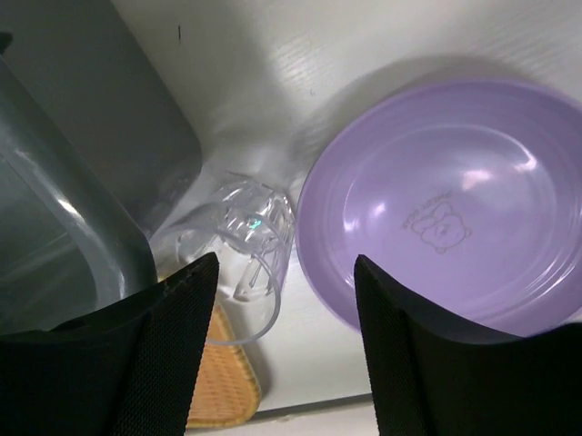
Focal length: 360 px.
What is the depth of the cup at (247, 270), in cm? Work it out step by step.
True span ≈ 11.3 cm
Edge pixels: (199, 206), (279, 312)
Span in pixels = √((279 − 199)² + (312 − 206)²) = 133 px
Distance = focal length × true span / span in pixels = 360 × 11.3 / 133 = 30.6 cm
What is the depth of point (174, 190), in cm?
21.3
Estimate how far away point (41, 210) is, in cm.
30.9
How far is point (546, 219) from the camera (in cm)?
22.5
